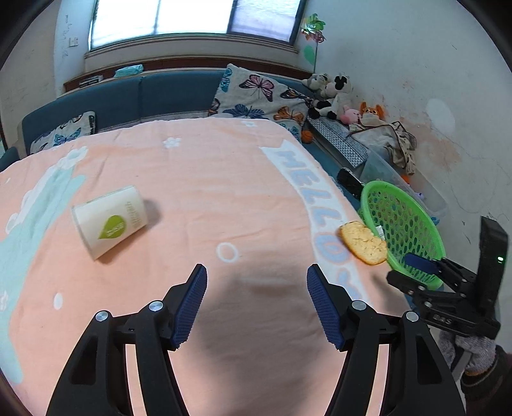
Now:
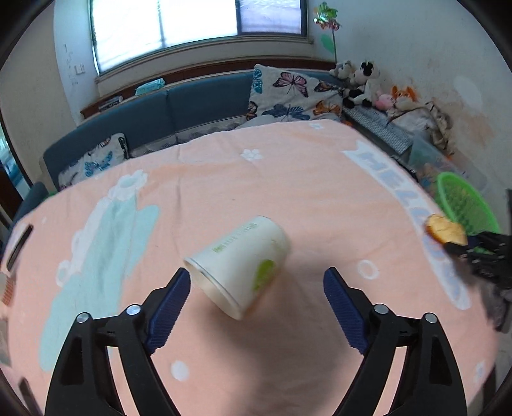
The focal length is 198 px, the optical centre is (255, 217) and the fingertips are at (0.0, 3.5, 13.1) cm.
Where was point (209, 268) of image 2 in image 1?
[78, 215]
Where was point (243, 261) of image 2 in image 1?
[97, 212]
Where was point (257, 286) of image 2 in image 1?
[104, 235]
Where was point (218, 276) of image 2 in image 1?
[80, 221]
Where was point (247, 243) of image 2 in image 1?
[107, 200]
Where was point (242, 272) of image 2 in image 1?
[95, 221]
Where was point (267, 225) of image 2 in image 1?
[128, 190]
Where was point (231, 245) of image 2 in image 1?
[97, 201]
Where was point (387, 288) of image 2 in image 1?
[244, 275]
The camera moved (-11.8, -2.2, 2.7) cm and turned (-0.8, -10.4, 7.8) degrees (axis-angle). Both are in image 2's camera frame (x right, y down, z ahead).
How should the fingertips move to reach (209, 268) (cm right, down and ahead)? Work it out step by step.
Match in image 1: (78, 215)
Lens distortion: too large to triangulate
Depth ~ 14.0 cm
Right of the camera ~ -3.4 cm
Down from the camera ~ 3.8 cm
From the fingertips = (right, down, depth) - fingertips = (-3.4, 3.8, 14.0) - (0.0, 3.5, 13.1) = (-3.4, 0.3, 0.9) cm
Would closing now pinch that exact spot? maybe
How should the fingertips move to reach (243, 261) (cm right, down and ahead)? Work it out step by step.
Match in image 1: (97, 212)
Lens distortion: too large to triangulate
Depth ~ 15.2 cm
Right of the camera = (x - centre x) * depth / focal length = (243 - 255) * 15.2 / 198 = -0.9 cm
Down from the camera = (y - centre y) * depth / focal length = (261 - 217) * 15.2 / 198 = 3.4 cm
From the fingertips = (right, down, depth) - fingertips = (-0.9, 3.4, 15.2) - (0.0, 3.5, 13.1) = (-0.9, -0.1, 2.1) cm
Would closing now pinch that exact spot? no
